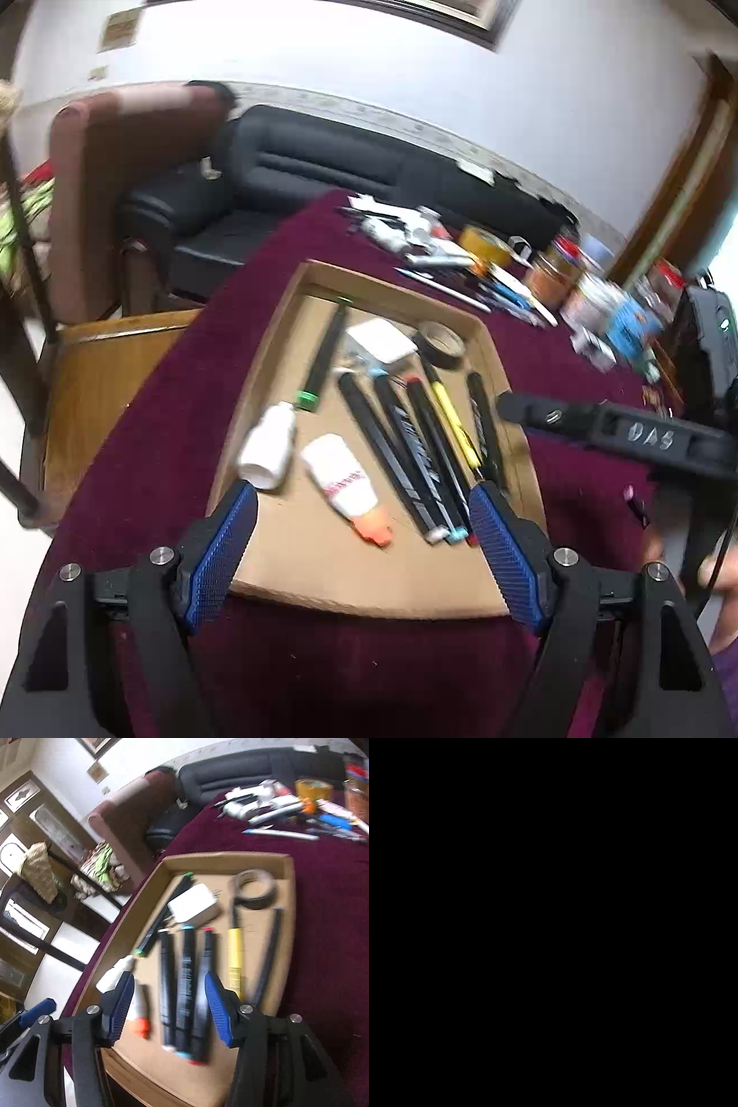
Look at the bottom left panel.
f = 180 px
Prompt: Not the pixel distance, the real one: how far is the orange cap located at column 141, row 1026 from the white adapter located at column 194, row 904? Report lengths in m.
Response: about 0.157 meters

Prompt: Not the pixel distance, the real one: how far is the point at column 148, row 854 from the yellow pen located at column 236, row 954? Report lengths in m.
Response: about 1.329 meters

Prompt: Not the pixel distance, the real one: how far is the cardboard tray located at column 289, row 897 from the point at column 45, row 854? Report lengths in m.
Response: about 0.705 meters

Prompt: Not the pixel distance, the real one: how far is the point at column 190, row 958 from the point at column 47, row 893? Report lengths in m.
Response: about 0.552 meters

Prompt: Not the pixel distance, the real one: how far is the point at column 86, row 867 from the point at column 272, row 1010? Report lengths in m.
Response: about 2.430 meters

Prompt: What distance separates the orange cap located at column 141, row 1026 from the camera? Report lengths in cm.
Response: about 16.4 centimeters

